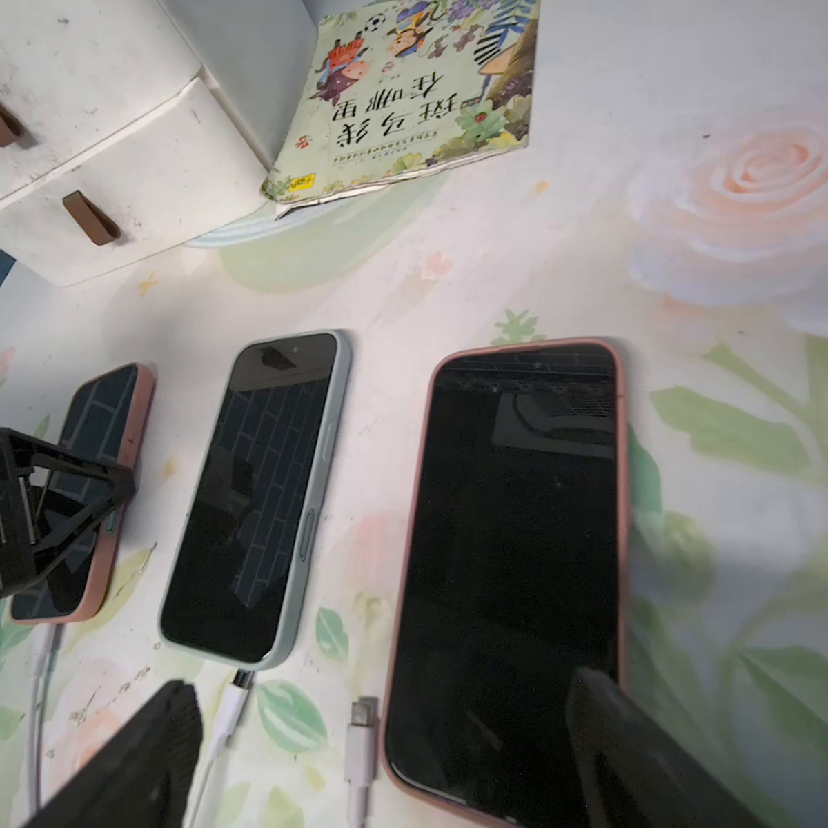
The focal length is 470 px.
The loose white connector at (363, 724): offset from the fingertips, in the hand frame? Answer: Head 0.1 inches left, 2.9 inches down and 1.7 inches forward.
